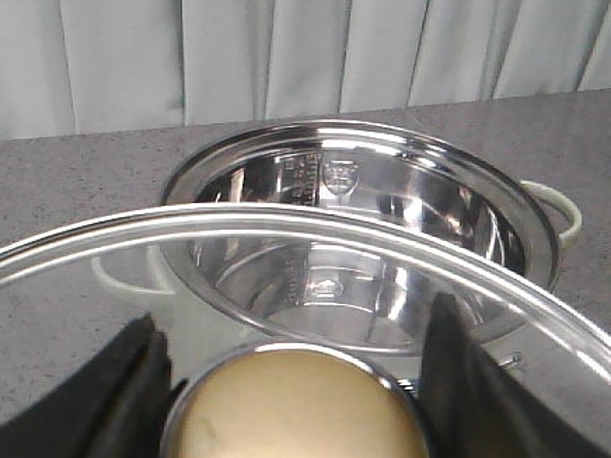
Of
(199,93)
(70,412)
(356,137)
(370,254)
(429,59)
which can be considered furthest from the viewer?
(429,59)

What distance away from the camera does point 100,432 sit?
0.282ft

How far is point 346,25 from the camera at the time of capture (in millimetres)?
783

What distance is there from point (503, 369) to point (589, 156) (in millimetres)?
757

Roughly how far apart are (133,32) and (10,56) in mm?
119

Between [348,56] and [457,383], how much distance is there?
0.729 m

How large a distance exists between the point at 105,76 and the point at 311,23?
0.229m

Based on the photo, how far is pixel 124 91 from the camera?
728mm

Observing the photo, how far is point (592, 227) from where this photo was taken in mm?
665

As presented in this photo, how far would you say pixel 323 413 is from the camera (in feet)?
0.330

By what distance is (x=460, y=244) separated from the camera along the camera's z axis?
469 mm

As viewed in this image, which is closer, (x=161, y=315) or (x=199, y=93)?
(x=161, y=315)

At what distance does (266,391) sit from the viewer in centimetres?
10.3

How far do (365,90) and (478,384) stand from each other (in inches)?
29.88

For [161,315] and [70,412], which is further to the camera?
[161,315]

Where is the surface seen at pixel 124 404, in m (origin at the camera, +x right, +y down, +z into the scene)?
(-0.024, 0.024, 0.093)

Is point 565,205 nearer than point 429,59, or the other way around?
point 565,205

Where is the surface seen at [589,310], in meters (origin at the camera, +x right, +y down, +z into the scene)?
(0.231, 0.066, 0.563)

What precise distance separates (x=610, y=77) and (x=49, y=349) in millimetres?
825

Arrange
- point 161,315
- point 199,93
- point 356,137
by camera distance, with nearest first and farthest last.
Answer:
point 161,315
point 356,137
point 199,93

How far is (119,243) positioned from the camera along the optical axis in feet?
0.672

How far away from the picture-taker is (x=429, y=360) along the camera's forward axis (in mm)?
121

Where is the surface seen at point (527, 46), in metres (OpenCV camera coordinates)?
(0.283, -0.232, 0.875)
